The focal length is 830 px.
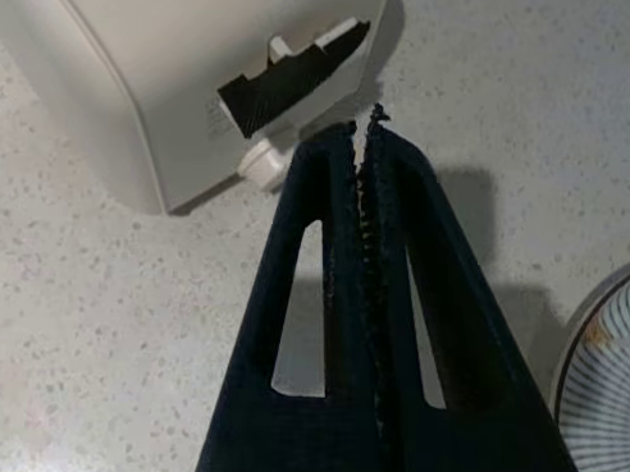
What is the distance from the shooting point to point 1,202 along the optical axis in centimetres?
38.9

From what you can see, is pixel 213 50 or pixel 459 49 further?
pixel 459 49

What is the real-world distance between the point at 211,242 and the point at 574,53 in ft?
0.729

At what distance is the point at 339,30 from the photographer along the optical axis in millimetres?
270

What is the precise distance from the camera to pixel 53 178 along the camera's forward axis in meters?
0.395

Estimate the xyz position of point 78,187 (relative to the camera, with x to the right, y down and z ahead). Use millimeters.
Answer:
(-115, -24, 396)

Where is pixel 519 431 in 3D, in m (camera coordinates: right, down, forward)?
(0.019, 0.019, 0.081)

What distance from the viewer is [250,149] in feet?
1.128

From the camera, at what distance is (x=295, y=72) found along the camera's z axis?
0.869 ft

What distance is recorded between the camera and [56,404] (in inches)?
14.82

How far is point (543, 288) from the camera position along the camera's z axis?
0.422 meters

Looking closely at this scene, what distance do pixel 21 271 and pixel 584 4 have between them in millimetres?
330

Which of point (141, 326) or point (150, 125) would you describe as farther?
point (141, 326)

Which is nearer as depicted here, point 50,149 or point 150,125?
point 150,125

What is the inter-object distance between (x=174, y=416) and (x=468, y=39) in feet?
0.809

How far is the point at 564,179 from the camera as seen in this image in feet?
1.427

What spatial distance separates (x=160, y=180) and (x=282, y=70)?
3.12 inches
